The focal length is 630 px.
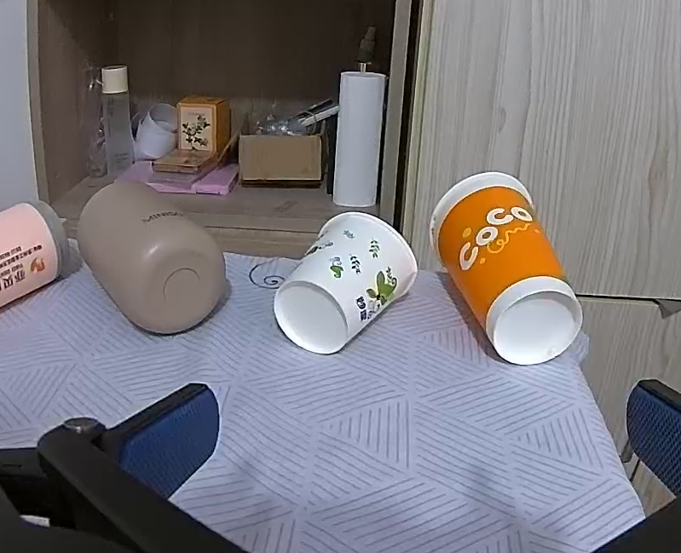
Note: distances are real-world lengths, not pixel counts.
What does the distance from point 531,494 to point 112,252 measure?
27.9 centimetres

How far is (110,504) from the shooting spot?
0.232 feet

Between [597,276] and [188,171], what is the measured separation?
55.9 cm

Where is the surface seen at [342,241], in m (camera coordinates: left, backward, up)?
(-0.001, -0.398, 0.022)

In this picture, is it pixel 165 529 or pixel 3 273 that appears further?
pixel 3 273

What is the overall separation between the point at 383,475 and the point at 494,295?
14.0 centimetres

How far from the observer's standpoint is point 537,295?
0.362 m

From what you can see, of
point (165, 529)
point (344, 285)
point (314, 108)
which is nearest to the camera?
point (165, 529)

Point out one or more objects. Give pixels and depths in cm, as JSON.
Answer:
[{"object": "taupe cup", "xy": [152, 260], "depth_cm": 36.3}, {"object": "orange paper cup", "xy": [505, 268], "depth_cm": 38.1}]

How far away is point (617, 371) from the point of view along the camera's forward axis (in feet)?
2.577

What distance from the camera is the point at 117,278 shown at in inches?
14.90

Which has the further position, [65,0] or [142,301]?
[65,0]

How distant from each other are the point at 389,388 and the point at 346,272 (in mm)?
73

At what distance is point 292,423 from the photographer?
12.90 inches

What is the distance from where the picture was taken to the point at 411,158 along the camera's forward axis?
2.289ft

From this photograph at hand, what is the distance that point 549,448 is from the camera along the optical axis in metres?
0.312

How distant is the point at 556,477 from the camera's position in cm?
29.3

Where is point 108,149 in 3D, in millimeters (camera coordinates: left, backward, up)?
(359, -918, 189)
